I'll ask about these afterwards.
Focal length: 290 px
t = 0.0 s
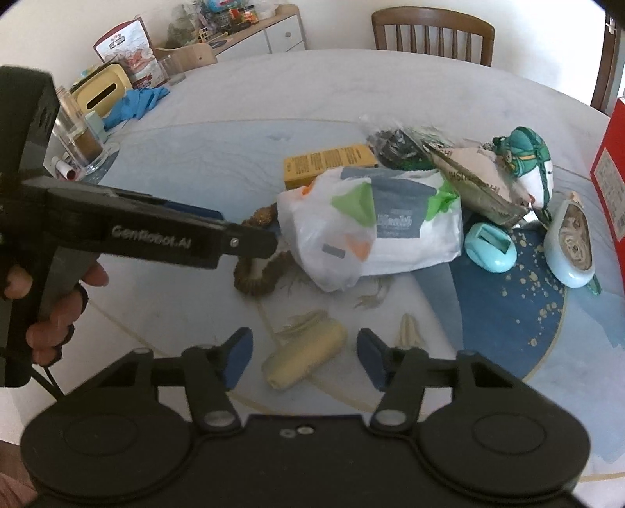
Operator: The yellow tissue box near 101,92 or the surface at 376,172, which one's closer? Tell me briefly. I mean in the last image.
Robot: I'd say the surface at 376,172.
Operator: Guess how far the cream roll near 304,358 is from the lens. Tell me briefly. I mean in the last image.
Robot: 15.2cm.
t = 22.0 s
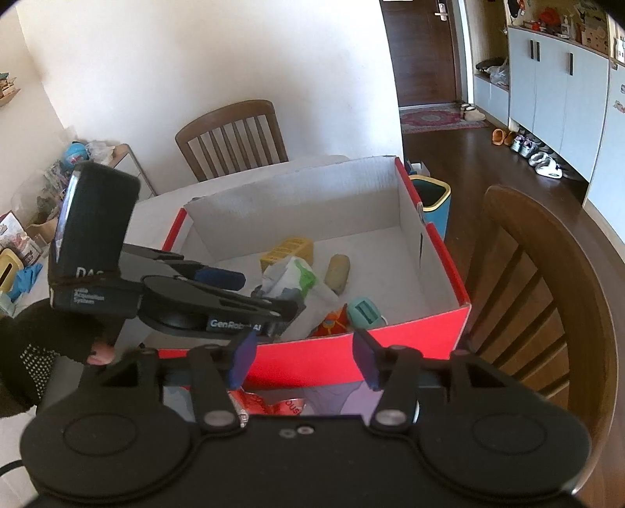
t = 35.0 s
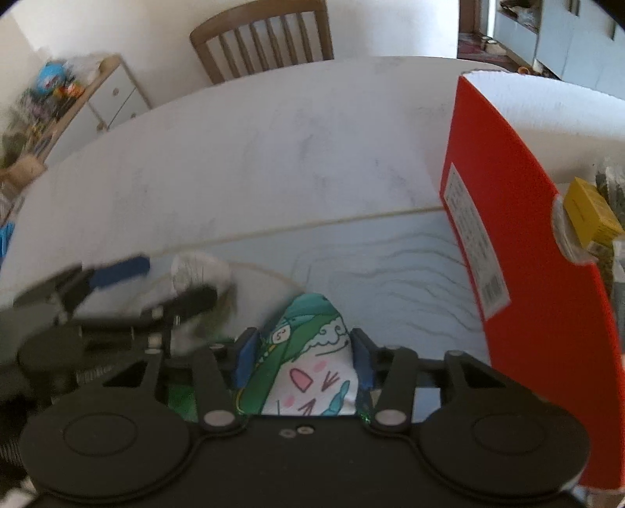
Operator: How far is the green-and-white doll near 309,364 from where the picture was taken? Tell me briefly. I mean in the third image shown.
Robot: It's roughly 12.0cm from the lens.
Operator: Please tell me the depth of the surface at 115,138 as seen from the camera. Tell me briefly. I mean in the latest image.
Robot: The surface at 115,138 sits about 38.5cm away.
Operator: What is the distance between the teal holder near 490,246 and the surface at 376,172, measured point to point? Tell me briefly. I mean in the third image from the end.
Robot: They're about 9.0cm apart.
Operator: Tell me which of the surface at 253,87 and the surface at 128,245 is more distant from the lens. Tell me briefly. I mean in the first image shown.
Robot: I'd go with the surface at 253,87.
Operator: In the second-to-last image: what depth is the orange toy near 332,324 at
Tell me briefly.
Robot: Around 29.2cm.
